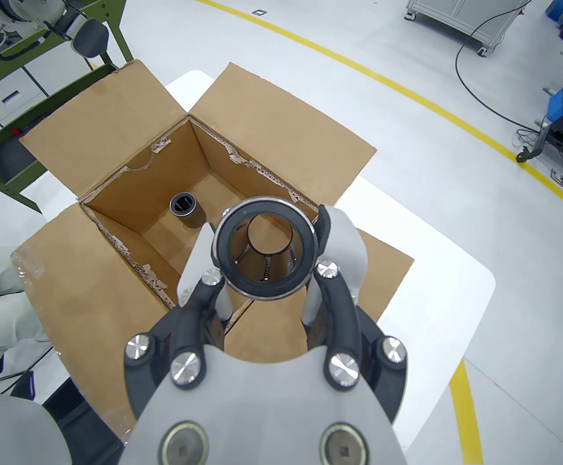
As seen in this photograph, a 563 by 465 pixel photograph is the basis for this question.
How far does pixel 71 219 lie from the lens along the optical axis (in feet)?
0.963

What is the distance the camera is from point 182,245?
44.0 centimetres

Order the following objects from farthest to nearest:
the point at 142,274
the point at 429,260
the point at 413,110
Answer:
the point at 413,110
the point at 429,260
the point at 142,274

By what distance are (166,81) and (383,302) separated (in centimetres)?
194.4

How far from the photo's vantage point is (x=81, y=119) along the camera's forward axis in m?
0.305

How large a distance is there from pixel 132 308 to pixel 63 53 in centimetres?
211.1

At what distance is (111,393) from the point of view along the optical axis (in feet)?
0.696

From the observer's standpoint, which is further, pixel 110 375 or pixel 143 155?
pixel 143 155

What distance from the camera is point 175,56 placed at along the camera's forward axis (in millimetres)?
1625

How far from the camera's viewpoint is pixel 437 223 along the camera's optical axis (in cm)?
110.1

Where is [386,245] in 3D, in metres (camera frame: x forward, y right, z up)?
(0.246, 0.136, -0.028)

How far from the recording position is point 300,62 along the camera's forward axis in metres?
1.594

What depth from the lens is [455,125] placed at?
1.369 metres

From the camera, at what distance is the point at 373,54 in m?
1.641

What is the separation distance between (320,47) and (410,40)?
873mm

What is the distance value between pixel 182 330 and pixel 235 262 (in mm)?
39

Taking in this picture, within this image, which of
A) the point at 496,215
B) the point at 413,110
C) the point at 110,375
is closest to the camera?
the point at 110,375

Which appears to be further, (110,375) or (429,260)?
(429,260)

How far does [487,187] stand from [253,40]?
205.0 cm

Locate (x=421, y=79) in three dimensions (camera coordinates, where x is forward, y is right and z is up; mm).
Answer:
(1539, 1168, 1121)

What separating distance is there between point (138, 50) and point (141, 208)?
6.848 ft

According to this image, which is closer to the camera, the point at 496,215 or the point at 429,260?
the point at 429,260

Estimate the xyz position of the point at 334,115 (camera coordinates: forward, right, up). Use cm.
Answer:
(138.8, 40.7, 71.8)
